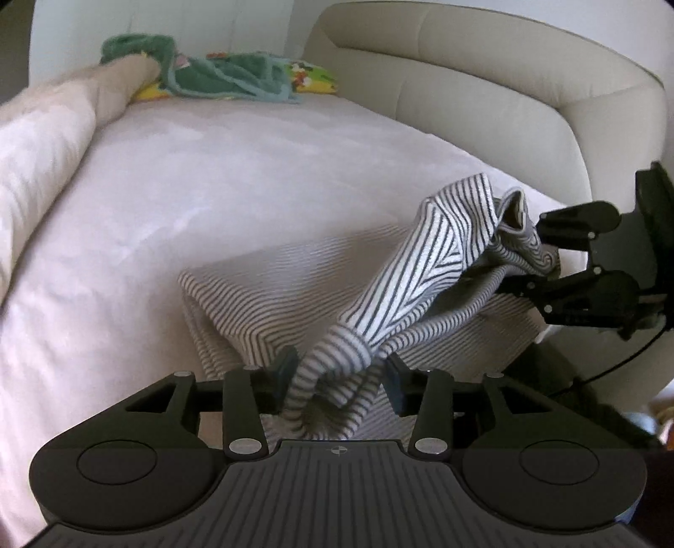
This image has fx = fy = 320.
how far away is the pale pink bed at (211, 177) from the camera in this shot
436 mm.

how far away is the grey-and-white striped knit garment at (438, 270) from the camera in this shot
148 mm.

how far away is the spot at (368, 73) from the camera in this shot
1209 mm.

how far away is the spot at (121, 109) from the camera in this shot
694 mm.

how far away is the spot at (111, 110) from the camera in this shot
625 mm.

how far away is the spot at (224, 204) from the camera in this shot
376 mm.

